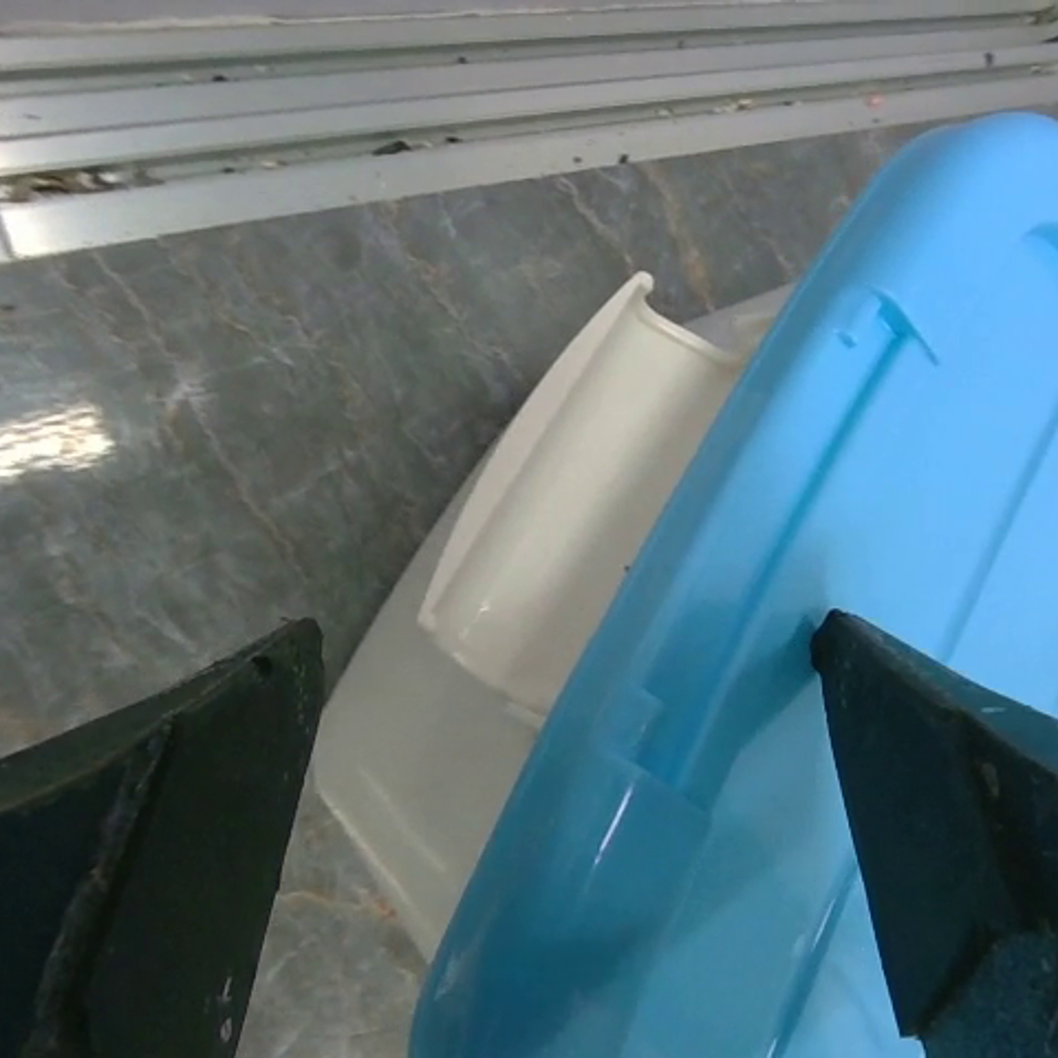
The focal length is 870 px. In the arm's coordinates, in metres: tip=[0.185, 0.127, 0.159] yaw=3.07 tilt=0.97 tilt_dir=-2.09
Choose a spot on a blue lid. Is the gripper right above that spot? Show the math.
Blue lid: pixel (986, 446)
Going straight down, the gripper lands at: (567, 645)
Error right in the picture ≈ 0.080 m
Error up in the picture ≈ 0.036 m
Picture right, in the arm's axes = (cos(yaw), sin(yaw)) = (cos(3.07), sin(3.07)) = (-0.997, 0.072)
Picture up, in the arm's axes = (-sin(yaw), cos(yaw)) = (-0.072, -0.997)
Move = error right × picture right + error up × picture up = 0.080 × (-0.997, 0.072) + 0.036 × (-0.072, -0.997) = (-0.082, -0.030) m
Goal = tip + move = (0.185, 0.127) + (-0.082, -0.030) = (0.103, 0.097) m
Length of the move = √((-0.082)² + (-0.030)²) = 0.087 m
Lined up (within 0.02 m)? 0.087 ≥ 0.02, so no
